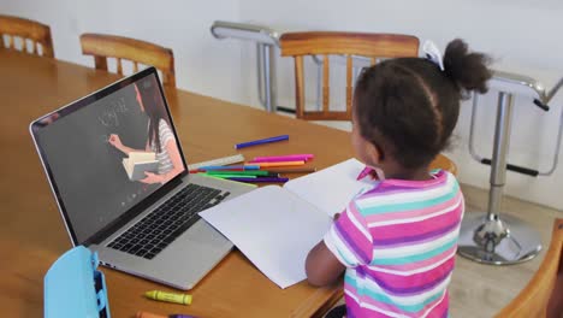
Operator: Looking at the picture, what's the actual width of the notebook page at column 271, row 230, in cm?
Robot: Looks like 19.5 centimeters.
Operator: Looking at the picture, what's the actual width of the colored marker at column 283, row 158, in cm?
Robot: Looks like 1.0 centimeters.
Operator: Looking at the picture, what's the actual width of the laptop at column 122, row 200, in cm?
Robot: Looks like 40.0 centimeters.
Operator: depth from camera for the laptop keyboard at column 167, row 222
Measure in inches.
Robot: 73.1 inches or so.
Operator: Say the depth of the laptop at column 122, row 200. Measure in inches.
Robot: Maybe 72.4 inches.
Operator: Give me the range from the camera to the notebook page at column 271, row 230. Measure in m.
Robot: 1.826 meters or so.
